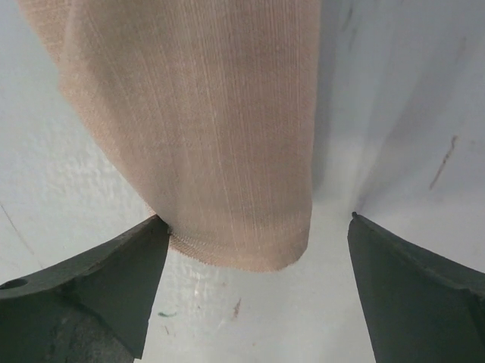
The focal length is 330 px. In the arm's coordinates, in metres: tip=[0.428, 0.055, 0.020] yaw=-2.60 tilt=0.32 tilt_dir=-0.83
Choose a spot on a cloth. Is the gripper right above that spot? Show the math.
Cloth: pixel (188, 72)
Going straight down, the gripper lands at: (257, 218)
Offset right in the image ~ -0.024 m
Offset up in the image ~ 0.066 m
Image right, in the arm's axes = (cos(yaw), sin(yaw)) = (cos(-2.60), sin(-2.60)) = (-0.857, -0.516)
Image up, in the arm's axes = (-sin(yaw), cos(yaw)) = (0.516, -0.857)
Move = offset right * image right + offset up * image up = -0.024 * (-0.857, -0.516) + 0.066 * (0.516, -0.857) = (0.055, -0.044) m
Goal = tip + move = (0.428, 0.055) + (0.055, -0.044) = (0.483, 0.011) m
Length of the move = sqrt(0.055**2 + (-0.044)**2) = 0.070 m
Lined up (within 0.02 m)? 0.070 >= 0.02, so no
